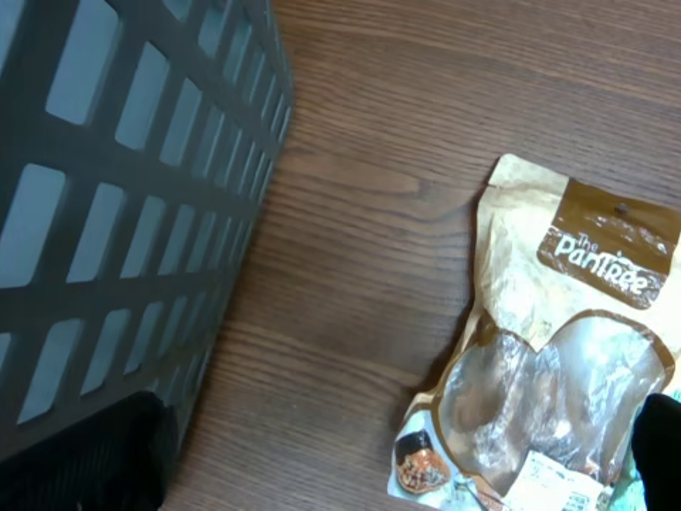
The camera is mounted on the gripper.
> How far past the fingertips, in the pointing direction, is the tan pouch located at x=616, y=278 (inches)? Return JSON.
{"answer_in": 6.7}
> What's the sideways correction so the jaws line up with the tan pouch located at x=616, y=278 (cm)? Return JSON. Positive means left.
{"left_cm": -13.5}
